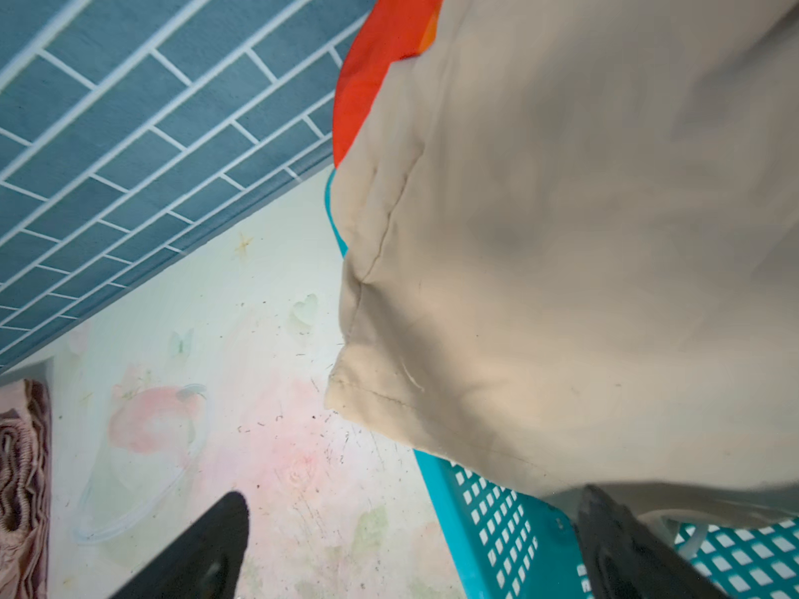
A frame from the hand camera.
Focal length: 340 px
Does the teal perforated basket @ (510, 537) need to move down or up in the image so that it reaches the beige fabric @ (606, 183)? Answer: up
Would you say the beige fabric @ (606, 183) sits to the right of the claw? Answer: Yes.
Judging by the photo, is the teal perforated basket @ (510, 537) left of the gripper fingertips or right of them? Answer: right
